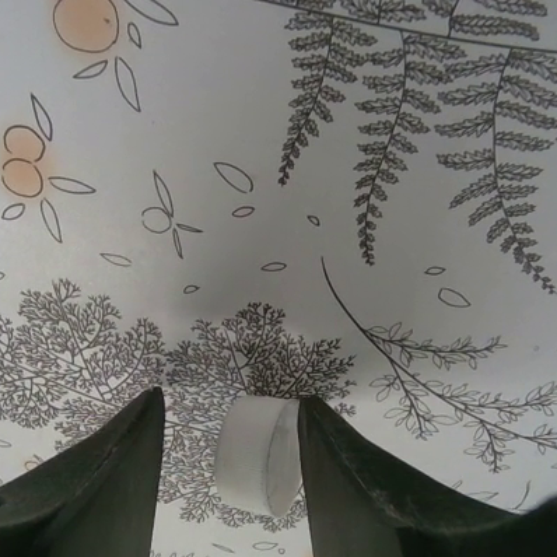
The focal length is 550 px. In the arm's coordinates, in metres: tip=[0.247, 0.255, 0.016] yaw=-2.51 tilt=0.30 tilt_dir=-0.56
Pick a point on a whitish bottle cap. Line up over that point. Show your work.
Whitish bottle cap: at (259, 455)
Where the gripper would land: (230, 404)
Offset right in the image ≈ 0.009 m
Offset up in the image ≈ -0.001 m
Image right, in the arm's axes = (cos(yaw), sin(yaw)) = (cos(-2.51), sin(-2.51)) = (-0.807, -0.590)
Image up, in the arm's axes = (-sin(yaw), cos(yaw)) = (0.590, -0.807)
Move = offset right · image right + offset up · image up = 0.009 · (-0.807, -0.590) + (-0.001) · (0.590, -0.807) = (-0.008, -0.005) m
New position = tip + move = (0.247, 0.255) + (-0.008, -0.005) = (0.239, 0.250) m
Distance to move = √((-0.008)² + (-0.005)²) = 0.009 m
Lined up before the move (within 0.02 m)? 0.009 < 0.02, so yes
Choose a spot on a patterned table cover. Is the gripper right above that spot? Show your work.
Patterned table cover: at (444, 168)
Where the gripper would land: (230, 404)
Offset right in the image ≈ 0.044 m
Offset up in the image ≈ 0.064 m
Image right, in the arm's axes = (cos(yaw), sin(yaw)) = (cos(-2.51), sin(-2.51)) = (-0.807, -0.590)
Image up, in the arm's axes = (-sin(yaw), cos(yaw)) = (0.590, -0.807)
Move = offset right · image right + offset up · image up = 0.044 · (-0.807, -0.590) + 0.064 · (0.590, -0.807) = (0.002, -0.078) m
New position = tip + move = (0.247, 0.255) + (0.002, -0.078) = (0.249, 0.177) m
Distance to move = √(0.002² + (-0.078)²) = 0.078 m
Lined up (within 0.02 m)? 0.078 ≥ 0.02, so no
